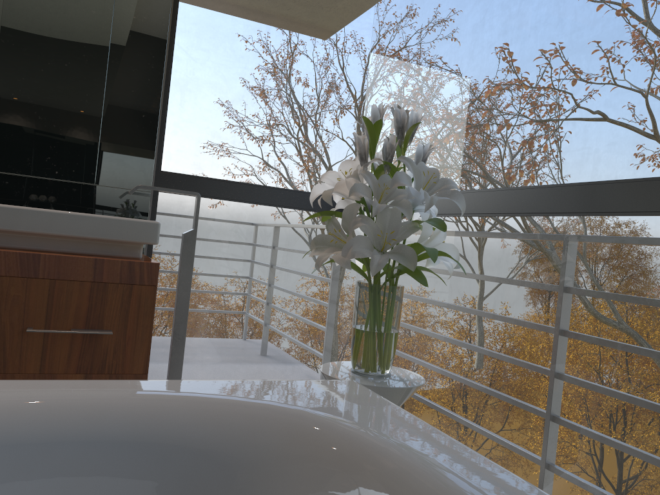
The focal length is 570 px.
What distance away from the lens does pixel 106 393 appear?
1.11 m

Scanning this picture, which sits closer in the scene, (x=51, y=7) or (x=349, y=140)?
(x=51, y=7)

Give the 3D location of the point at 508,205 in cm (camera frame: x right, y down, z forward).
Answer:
(58, -12, 185)

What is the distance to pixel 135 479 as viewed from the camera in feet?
3.39

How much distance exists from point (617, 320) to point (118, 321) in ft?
41.4

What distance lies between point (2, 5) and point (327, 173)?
1.77 meters

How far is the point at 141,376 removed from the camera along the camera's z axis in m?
2.04

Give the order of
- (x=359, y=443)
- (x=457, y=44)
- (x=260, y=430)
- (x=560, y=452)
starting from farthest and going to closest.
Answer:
(x=560, y=452), (x=457, y=44), (x=260, y=430), (x=359, y=443)

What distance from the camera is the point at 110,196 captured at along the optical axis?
7.90ft

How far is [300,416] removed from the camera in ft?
3.65

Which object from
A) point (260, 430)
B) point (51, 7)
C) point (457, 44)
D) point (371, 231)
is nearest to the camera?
point (260, 430)

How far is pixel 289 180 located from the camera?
82.4ft

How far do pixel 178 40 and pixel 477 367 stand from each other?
2913 centimetres

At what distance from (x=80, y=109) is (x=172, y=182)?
47cm

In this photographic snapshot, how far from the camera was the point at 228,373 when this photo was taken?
295 inches

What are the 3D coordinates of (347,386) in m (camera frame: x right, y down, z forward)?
(0.04, 0.34, 1.36)

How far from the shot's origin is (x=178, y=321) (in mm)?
2266

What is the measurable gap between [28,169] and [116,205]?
356 millimetres

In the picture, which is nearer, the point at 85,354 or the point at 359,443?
the point at 359,443

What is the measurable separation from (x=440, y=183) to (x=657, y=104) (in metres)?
2.23

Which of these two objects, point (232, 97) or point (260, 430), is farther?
point (232, 97)

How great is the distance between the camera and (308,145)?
771 inches

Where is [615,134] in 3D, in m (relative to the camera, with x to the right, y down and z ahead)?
(1.65, -0.62, 3.31)
